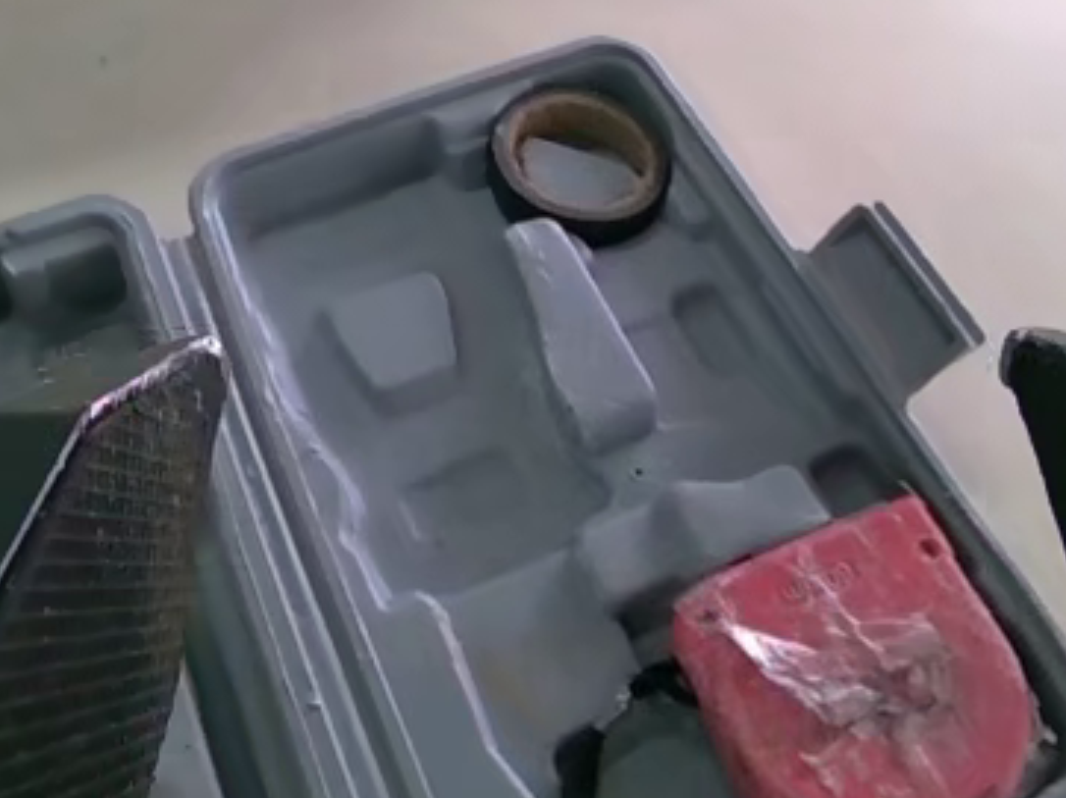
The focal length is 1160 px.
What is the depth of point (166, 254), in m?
0.252
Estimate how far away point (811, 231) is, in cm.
28.2
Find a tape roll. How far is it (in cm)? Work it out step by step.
Position in the image: (590, 133)
Endpoints: (493, 136), (667, 192)
Size in pixels = √((667 − 493)² + (192 − 136)²) = 183 px
Physical size ≈ 4.3 cm
Depth = focal length × physical size / size in pixels = 1160 × 4.3 / 183 = 27.3 cm
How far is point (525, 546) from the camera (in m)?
0.233
